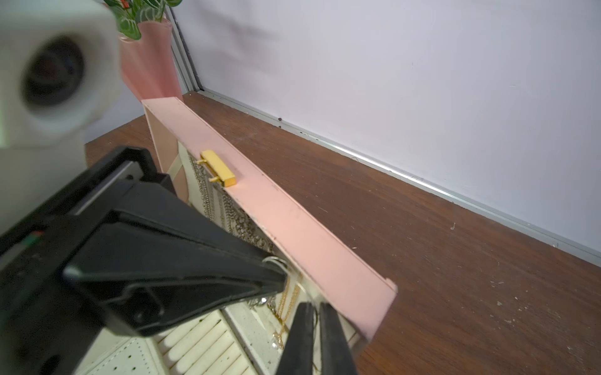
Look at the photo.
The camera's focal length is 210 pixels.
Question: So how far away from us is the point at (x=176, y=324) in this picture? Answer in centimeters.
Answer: 11.1 cm

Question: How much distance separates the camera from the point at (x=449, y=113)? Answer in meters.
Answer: 0.372 m

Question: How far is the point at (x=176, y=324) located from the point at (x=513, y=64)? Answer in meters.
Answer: 0.464 m

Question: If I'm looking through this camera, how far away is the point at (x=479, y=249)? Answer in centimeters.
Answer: 38.2 cm

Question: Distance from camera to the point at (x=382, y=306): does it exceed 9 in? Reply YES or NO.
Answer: NO

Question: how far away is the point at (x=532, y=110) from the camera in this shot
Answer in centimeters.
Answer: 31.1 cm

